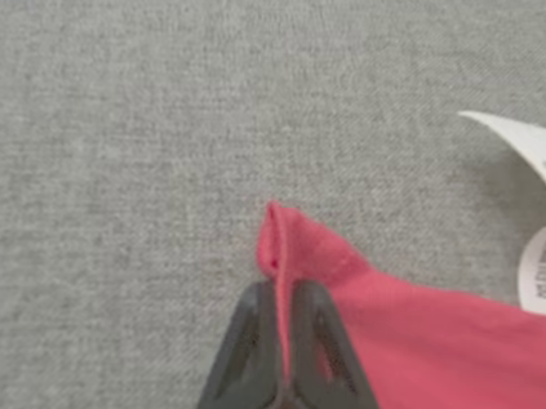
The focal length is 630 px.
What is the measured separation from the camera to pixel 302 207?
11.7 cm

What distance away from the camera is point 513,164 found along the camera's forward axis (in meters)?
0.129

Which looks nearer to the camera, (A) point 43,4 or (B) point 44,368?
(B) point 44,368

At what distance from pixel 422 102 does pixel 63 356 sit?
0.291 ft

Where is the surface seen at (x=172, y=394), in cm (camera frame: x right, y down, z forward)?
(-1.5, 2.9, 9.4)

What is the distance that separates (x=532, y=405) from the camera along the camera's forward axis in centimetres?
9.9

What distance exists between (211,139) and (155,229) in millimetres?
23

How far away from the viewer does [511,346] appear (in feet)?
0.340

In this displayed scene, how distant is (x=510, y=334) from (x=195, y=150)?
6.6 cm

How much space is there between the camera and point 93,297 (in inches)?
4.04

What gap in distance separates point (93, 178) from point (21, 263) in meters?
0.021

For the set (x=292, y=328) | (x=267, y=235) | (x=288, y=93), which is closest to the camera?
(x=292, y=328)

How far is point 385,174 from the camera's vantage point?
124 mm

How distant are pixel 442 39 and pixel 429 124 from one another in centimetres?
3.0

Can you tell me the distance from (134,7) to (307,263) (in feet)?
0.255

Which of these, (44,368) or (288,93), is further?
(288,93)

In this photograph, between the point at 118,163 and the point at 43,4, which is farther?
the point at 43,4

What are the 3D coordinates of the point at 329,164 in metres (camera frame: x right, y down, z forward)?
(0.011, -0.008, 0.124)

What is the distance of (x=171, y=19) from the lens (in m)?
0.145

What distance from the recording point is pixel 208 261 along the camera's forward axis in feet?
0.356

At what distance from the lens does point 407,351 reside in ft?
0.335

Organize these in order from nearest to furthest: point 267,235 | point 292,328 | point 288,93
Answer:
1. point 292,328
2. point 267,235
3. point 288,93

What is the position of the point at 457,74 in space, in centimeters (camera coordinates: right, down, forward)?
(4.2, -2.9, 14.4)
